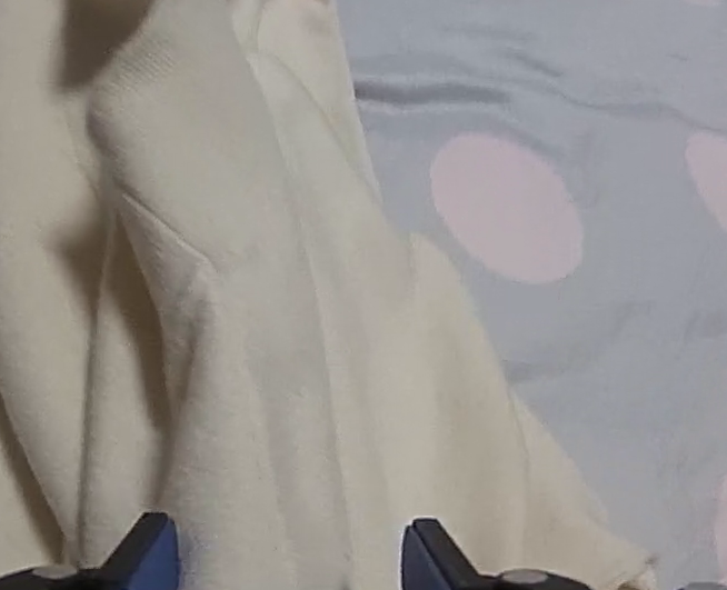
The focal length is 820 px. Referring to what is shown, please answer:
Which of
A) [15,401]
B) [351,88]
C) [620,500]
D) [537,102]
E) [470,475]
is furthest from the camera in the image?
[537,102]

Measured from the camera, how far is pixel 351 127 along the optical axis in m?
0.326

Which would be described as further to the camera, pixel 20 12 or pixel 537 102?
pixel 537 102

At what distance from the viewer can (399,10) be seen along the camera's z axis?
1.249ft

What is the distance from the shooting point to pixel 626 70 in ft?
1.378

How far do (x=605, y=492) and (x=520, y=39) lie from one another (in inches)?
8.94

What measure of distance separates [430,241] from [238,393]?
0.523ft

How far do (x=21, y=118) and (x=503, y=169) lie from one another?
0.649 feet

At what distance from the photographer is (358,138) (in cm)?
32.6

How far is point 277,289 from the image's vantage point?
0.667 feet

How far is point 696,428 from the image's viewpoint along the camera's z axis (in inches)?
12.99

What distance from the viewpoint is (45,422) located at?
0.742ft

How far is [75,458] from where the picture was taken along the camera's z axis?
221mm

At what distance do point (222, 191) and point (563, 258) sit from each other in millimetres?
179

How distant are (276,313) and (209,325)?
19 millimetres

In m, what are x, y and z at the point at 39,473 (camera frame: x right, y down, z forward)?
(-0.094, 0.052, 0.225)

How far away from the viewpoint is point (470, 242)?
1.069 feet

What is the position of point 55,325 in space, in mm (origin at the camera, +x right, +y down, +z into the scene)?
(-93, 9, 238)

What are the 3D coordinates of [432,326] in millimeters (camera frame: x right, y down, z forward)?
(23, 10, 280)

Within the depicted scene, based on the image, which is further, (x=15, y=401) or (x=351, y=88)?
(x=351, y=88)

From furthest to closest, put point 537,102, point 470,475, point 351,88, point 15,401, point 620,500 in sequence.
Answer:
point 537,102
point 351,88
point 620,500
point 470,475
point 15,401

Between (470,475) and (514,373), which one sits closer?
(470,475)

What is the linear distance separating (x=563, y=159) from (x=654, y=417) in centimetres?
12.4
